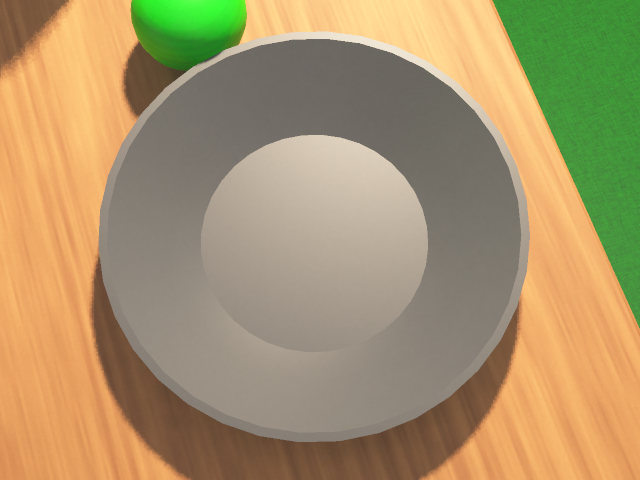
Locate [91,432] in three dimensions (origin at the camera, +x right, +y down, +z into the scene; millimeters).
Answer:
(-79, 67, 316)

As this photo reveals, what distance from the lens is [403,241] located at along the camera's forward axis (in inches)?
13.09

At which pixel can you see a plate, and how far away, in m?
(314, 236), 0.333 m

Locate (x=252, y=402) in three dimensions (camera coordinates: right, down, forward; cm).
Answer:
(-2.2, 5.3, 30.1)

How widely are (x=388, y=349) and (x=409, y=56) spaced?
0.11 m

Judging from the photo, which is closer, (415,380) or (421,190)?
(415,380)

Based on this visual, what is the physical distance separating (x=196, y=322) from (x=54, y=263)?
0.197ft

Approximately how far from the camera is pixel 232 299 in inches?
12.84

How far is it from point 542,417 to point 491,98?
122 millimetres

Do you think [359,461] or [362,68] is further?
[362,68]

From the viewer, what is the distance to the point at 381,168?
13.42 inches

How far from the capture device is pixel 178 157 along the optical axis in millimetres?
332

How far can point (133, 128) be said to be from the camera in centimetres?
32.4

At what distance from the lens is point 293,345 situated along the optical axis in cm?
32.1

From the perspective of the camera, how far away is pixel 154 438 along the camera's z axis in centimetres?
31.6

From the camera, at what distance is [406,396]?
300 millimetres
